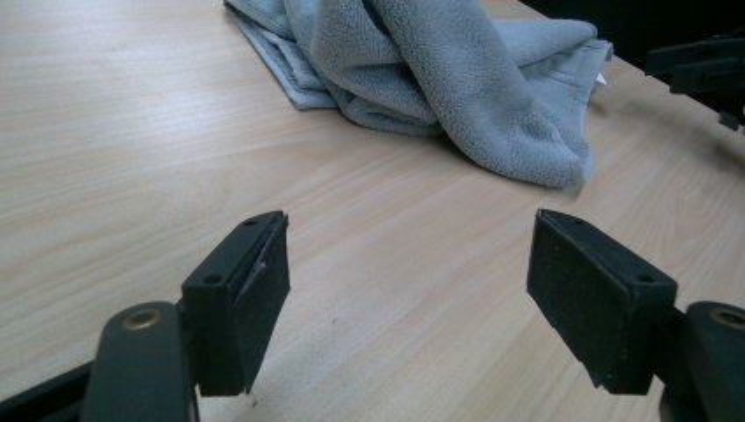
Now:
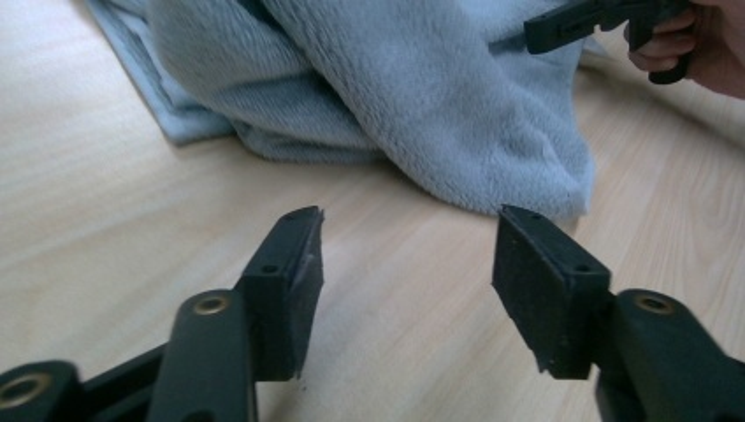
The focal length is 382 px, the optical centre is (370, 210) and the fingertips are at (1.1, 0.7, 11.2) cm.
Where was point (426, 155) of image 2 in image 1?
[469, 124]
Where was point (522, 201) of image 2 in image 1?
[536, 165]
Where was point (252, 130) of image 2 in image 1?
[352, 103]
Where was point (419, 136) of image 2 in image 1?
[465, 109]
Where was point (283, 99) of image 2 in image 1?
[380, 79]
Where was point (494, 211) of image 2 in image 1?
[516, 174]
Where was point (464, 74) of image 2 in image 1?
[497, 73]
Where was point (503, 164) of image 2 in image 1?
[523, 141]
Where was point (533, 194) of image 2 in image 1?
[544, 161]
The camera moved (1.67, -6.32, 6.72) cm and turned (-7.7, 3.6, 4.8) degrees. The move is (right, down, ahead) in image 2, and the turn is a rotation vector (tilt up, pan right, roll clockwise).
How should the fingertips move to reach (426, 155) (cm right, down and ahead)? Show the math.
In image 1: (469, 124)
Lens distortion: small
With the camera's turn undone = (469, 124) rotated by (7.7, -3.6, -4.8) degrees = (437, 62)
Parallax in y = 62 - 155 = -93 px
Pixels from centre = 62 - 210 = -148 px
Depth = (focal length * move down - pixels from centre * move ahead) / parallax = (382 * (-6.32) - (-148) * 6.72) / (-93) = (-2414.24 - (-994.56)) / (-93) = -1419.68 / (-93) = 15.3 cm
Right of the camera = (x - centre x) * depth / focal length = (426 - 370) * 15.3 / 382 = 2.2 cm
Down from the camera = (y - centre y) * depth / focal length = (155 - 210) * 15.3 / 382 = -2.2 cm
Offset = (right, down, depth) - fingertips = (2.2, -2.2, 15.3) - (1.1, 0.7, 11.2) = (1.1, -2.9, 4.1) cm
If I closed now, would that point be between the fingertips? no
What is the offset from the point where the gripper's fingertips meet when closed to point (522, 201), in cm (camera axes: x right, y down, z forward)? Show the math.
In image 1: (536, 165)
Lens distortion: small
With the camera's turn undone = (536, 165) rotated by (7.7, -3.6, -4.8) degrees = (506, 101)
Parallax in y = 101 - 201 = -100 px
Pixels from centre = 101 - 210 = -109 px
Depth = (focal length * move down - pixels from centre * move ahead) / parallax = (382 * (-6.32) - (-109) * 6.72) / (-100) = (-2414.24 - (-732.48)) / (-100) = -1681.76 / (-100) = 16.8 cm
Right of the camera = (x - centre x) * depth / focal length = (522 - 370) * 16.8 / 382 = 6.7 cm
Down from the camera = (y - centre y) * depth / focal length = (201 - 210) * 16.8 / 382 = -0.4 cm
Offset = (right, down, depth) - fingertips = (6.7, -0.4, 16.8) - (1.1, 0.7, 11.2) = (5.6, -1.1, 5.6) cm
If I closed now, would that point be between the fingertips? no
